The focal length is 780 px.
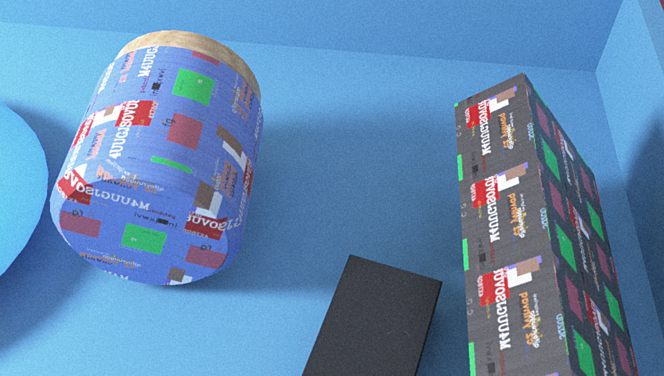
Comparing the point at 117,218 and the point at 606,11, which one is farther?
the point at 606,11

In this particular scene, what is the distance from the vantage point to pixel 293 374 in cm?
36.5

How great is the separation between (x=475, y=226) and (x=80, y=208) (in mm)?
175

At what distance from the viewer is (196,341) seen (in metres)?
0.374

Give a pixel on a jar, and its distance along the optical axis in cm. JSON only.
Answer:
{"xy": [163, 161], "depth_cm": 33.2}

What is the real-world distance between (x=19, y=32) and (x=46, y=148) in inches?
4.64

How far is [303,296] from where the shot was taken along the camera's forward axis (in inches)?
15.53

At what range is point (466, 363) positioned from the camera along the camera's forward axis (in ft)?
1.225

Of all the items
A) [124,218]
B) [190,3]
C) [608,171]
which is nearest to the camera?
[124,218]

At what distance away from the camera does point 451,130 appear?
48.4 cm

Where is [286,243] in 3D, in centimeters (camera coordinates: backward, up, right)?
(-41.7, -3.0, -2.4)

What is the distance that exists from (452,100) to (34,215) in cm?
26.2

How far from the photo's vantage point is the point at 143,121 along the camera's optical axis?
0.346 meters

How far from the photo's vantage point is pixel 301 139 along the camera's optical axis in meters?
0.471

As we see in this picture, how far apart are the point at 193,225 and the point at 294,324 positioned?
0.242 feet

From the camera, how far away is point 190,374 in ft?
1.188

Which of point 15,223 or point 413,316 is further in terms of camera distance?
point 15,223

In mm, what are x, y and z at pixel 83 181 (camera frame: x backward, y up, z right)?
(-336, 3, -107)
